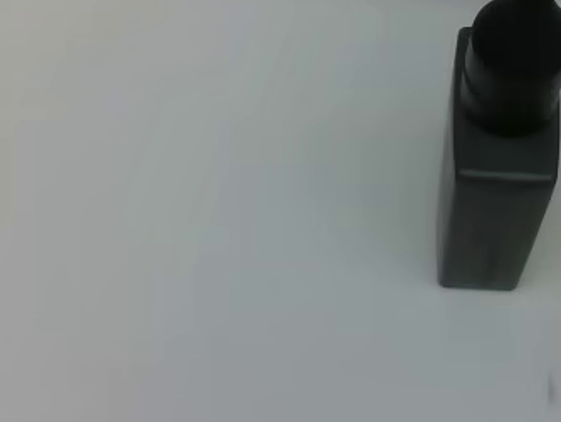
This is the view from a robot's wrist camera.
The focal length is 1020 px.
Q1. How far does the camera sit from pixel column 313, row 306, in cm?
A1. 41.9

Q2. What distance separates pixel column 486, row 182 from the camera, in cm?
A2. 32.2

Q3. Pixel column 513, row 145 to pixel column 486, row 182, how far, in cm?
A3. 1.4

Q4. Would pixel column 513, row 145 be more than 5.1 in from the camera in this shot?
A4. yes

